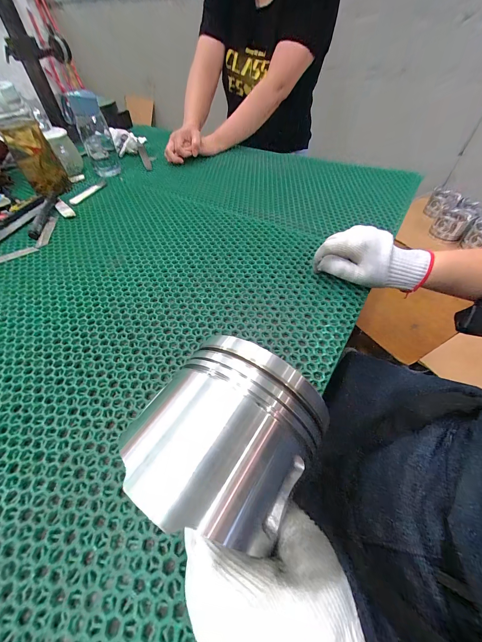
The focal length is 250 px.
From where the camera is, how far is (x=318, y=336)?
0.30 meters

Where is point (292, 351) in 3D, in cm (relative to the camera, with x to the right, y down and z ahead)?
(5.9, 3.5, 29.0)

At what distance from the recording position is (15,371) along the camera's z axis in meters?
0.28

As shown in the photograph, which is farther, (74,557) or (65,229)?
(65,229)

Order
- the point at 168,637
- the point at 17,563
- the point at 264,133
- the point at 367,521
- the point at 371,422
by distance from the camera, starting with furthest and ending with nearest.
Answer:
1. the point at 264,133
2. the point at 371,422
3. the point at 367,521
4. the point at 17,563
5. the point at 168,637

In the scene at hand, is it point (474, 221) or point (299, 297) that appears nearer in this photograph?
point (299, 297)

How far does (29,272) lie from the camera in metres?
0.38

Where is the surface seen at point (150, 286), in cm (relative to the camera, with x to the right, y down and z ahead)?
(-12.9, -4.9, 35.8)

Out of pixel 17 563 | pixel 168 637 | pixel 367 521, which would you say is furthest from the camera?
pixel 367 521

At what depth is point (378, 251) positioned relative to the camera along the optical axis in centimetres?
31.4

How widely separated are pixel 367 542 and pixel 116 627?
0.25 meters

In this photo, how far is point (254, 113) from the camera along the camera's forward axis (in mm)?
756

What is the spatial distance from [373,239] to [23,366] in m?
0.44

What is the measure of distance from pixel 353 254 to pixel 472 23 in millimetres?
1716

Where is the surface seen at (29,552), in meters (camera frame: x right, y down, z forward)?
(-0.156, 0.171, 0.182)

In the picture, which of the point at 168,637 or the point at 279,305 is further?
the point at 279,305

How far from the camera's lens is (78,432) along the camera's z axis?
0.23 meters

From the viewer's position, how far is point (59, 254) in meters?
0.41

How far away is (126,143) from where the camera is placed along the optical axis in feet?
2.21

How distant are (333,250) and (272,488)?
11.06 inches

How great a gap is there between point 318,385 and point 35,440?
0.28 meters

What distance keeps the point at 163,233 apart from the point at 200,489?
16.28 inches

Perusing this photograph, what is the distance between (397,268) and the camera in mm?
318
